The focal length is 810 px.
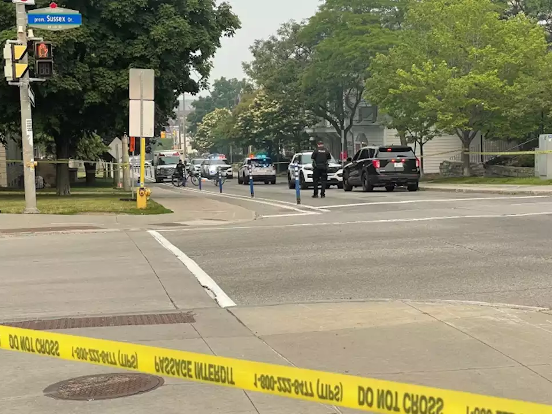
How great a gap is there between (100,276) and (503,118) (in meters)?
29.4

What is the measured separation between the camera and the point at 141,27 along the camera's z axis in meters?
28.7

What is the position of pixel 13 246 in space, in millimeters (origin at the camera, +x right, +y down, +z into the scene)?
(-4698, 716, 14702)

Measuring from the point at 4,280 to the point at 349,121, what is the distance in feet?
177

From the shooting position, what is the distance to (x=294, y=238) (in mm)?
14695

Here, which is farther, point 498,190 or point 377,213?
point 498,190

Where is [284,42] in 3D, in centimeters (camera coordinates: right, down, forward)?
(74, -1450, 7141)

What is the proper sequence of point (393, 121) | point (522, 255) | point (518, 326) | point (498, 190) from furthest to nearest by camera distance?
point (393, 121) → point (498, 190) → point (522, 255) → point (518, 326)

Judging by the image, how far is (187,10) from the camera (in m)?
28.9

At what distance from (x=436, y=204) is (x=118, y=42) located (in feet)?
42.5

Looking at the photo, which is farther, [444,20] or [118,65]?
[444,20]

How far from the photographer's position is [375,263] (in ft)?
37.1

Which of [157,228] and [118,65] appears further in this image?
[118,65]

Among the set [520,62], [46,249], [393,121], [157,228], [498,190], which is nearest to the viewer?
[46,249]

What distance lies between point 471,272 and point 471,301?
6.44 feet

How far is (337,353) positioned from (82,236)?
1112 centimetres

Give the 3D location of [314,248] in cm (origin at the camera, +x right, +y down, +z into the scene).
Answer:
(64, 67, 1323)

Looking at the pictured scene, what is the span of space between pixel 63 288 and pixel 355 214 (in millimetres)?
10837

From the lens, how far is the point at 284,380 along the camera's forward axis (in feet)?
10.9

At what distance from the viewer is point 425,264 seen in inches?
435

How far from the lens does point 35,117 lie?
28.3 meters

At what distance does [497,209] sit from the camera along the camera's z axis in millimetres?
19580

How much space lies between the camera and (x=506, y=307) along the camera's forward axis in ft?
25.8
